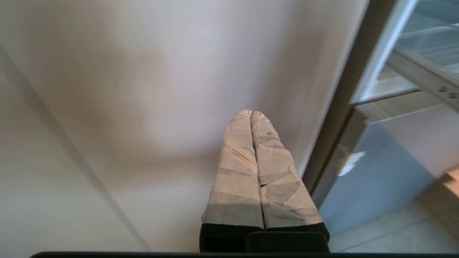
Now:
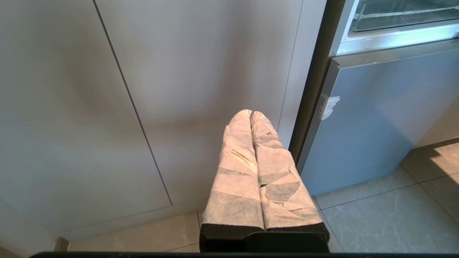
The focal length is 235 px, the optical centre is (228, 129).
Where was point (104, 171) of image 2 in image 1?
[65, 247]
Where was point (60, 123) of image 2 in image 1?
out of view
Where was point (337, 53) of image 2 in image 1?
[362, 99]
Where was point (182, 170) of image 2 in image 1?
[167, 232]
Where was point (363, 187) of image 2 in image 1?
[376, 223]
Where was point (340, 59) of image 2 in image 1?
[367, 108]
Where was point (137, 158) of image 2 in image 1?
[108, 229]
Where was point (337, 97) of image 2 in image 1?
[362, 152]
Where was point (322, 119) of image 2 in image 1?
[341, 175]
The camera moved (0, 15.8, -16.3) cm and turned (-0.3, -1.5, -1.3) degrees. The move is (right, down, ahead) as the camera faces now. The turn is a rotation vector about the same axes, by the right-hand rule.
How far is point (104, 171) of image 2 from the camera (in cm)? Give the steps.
In image 1: (65, 247)
Lens distortion: small
Corrected for the turn = (65, 247) rotated by (0.3, 1.5, 1.3) degrees = (72, 240)
Disparity in y = 240 - 171 = 69 px
Pixels from centre = 240 - 129 = 111 px
Depth = (focal length * move down - pixels from centre * move ahead) / disparity = (235 * 15.8 - 111 * (-16.3)) / 69 = (3713 - (-1809.3)) / 69 = 5522.3 / 69 = 80.0 cm
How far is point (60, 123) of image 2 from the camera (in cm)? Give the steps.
In image 1: out of view, so can't triangulate
Depth: about 61.7 cm
